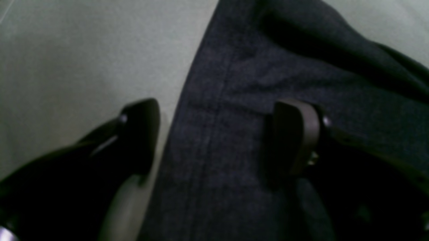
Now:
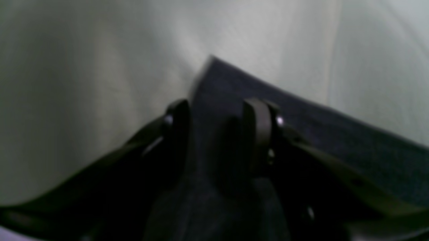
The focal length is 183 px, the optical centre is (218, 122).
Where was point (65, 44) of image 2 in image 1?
[20, 80]
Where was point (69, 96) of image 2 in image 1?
[30, 138]
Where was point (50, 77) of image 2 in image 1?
[9, 119]
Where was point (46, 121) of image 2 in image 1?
[10, 169]
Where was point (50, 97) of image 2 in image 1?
[11, 142]
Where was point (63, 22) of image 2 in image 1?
[16, 55]
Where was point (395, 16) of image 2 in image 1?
out of view
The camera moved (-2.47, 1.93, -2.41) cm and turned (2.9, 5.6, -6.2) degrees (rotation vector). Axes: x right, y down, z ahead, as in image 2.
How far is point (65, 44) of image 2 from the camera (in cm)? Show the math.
Same point in image 1: (20, 80)
Lens distortion: too large to triangulate
Depth ≈ 12.5 cm
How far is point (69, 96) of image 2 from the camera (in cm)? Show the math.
Same point in image 1: (30, 138)
Lens distortion: small
Corrected for the turn = (30, 138) rotated by (-2.9, -5.6, 6.2) degrees = (-13, 126)
Parallax in x = -13 − 69 = -82 px
Pixels from centre = -13 − 218 = -231 px
Depth = (focal length × move right − pixels from centre × move ahead) ÷ parallax = (183 × (-2.47) − (-231) × (-2.41)) ÷ (-82) = (-452.01 − 556.71) ÷ (-82) = -1008.72 ÷ (-82) = 12.3 cm
